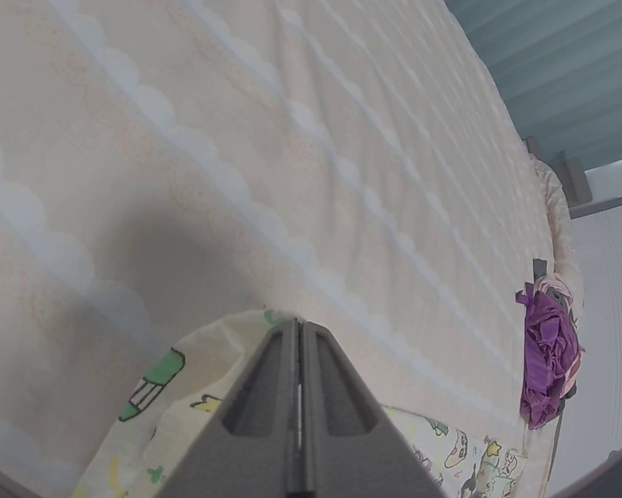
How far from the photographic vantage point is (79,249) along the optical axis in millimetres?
90

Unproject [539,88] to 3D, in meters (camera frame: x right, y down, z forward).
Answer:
(1.129, -0.699, 0.971)

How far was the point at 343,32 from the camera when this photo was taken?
0.22 metres

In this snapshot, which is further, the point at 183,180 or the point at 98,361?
the point at 183,180

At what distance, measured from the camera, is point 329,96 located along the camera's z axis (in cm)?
19.3

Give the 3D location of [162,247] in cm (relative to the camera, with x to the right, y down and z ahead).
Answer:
(-6.4, 0.1, 11.3)

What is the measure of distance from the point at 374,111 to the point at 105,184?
0.719ft

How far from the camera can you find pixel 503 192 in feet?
1.68

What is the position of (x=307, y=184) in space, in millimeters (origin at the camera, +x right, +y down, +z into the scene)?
(-2, -39, 169)

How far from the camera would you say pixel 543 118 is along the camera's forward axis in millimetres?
1083

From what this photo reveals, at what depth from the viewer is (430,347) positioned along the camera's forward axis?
0.24 meters

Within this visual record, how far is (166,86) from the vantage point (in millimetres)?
115

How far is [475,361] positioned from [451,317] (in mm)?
90

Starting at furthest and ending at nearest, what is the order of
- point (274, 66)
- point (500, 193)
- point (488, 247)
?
point (500, 193), point (488, 247), point (274, 66)

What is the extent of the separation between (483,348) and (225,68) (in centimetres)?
40.3

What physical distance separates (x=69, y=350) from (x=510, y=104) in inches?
65.76

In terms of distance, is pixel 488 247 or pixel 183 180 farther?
pixel 488 247

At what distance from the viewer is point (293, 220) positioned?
0.523 ft

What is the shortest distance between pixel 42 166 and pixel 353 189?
18.0 centimetres

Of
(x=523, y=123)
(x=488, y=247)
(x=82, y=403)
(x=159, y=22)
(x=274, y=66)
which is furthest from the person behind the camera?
(x=523, y=123)

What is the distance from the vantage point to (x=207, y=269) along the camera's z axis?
0.411 feet

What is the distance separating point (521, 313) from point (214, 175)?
0.59 m
